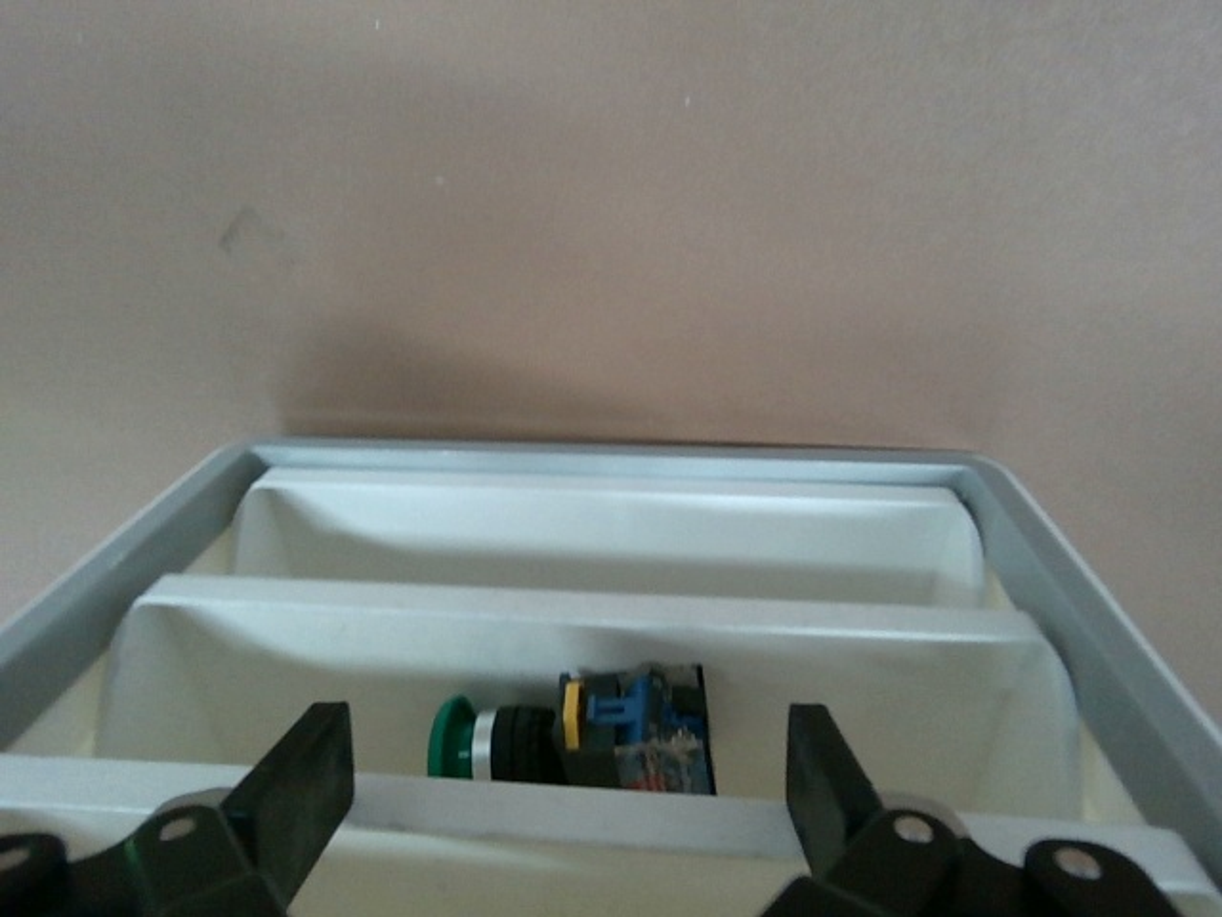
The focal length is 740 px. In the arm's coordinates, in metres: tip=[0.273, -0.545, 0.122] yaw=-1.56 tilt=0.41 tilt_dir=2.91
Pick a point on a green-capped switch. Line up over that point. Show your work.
Green-capped switch: at (571, 738)
Spot straight below the gripper: (570, 746)
Offset right in the image ≈ -0.004 m
Offset up in the image ≈ -0.020 m
Image right, in the arm's axes = (cos(yaw), sin(yaw)) = (cos(-1.56), sin(-1.56)) = (0.011, -1.000)
Image up, in the arm's axes = (-sin(yaw), cos(yaw)) = (1.000, 0.011)
Move = offset right × image right + offset up × image up = -0.004 × (0.011, -1.000) + (-0.020) × (1.000, 0.011) = (-0.020, 0.004) m
New position = tip + move = (0.273, -0.545) + (-0.020, 0.004) = (0.253, -0.541) m
Length of the move = √((-0.020)² + 0.004²) = 0.02040 m
Lined up to begin with (within 0.02 m)? 0.02040 ≥ 0.02, so no
